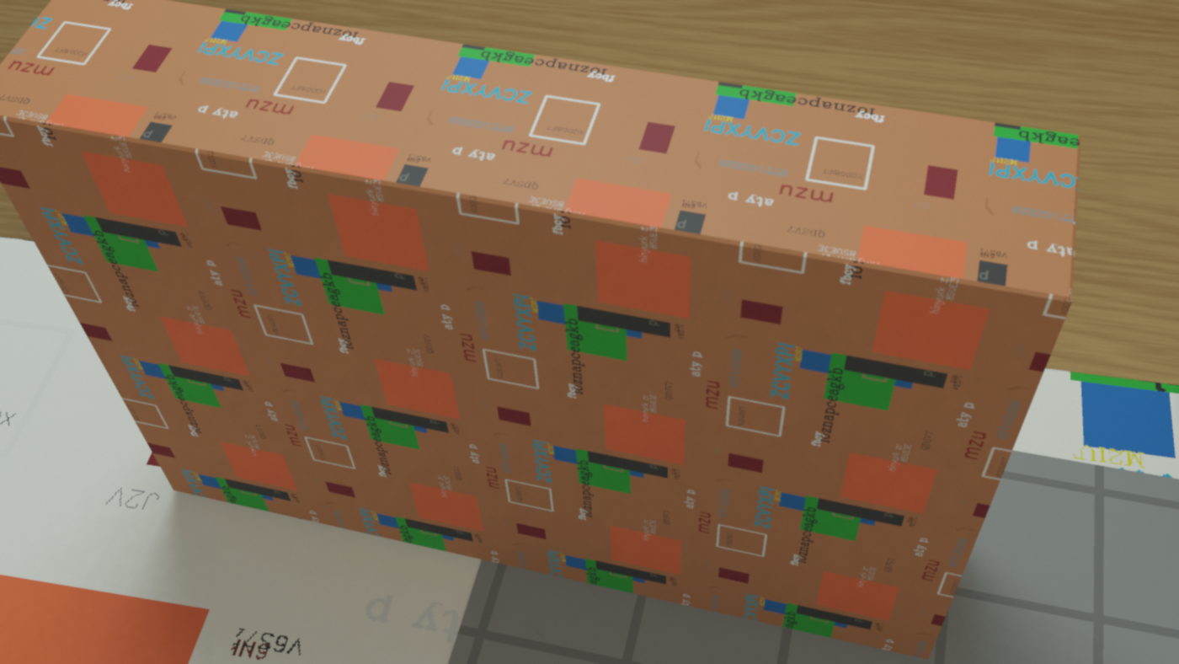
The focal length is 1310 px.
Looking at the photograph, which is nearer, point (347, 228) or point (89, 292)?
point (347, 228)

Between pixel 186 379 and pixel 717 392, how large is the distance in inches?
7.21

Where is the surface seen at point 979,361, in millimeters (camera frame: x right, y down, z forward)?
(95, 7, 321)

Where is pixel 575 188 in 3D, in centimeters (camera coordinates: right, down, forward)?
(-0.3, -3.5, 32.3)

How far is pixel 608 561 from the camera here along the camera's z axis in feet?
1.496

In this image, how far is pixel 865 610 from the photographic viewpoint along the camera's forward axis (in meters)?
0.435

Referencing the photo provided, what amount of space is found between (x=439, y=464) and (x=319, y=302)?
8.2cm

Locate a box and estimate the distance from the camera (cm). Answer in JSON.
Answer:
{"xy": [551, 302], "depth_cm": 34.7}

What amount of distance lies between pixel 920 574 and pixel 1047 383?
0.149 meters

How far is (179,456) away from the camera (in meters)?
0.479

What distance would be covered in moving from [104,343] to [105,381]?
0.120 m

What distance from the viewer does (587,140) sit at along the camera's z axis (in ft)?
1.093

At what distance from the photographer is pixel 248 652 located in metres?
0.464

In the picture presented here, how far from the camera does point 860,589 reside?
0.425m

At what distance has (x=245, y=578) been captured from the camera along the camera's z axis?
482mm

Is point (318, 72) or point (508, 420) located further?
point (508, 420)

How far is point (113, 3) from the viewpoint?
0.375 meters

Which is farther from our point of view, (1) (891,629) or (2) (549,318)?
(1) (891,629)
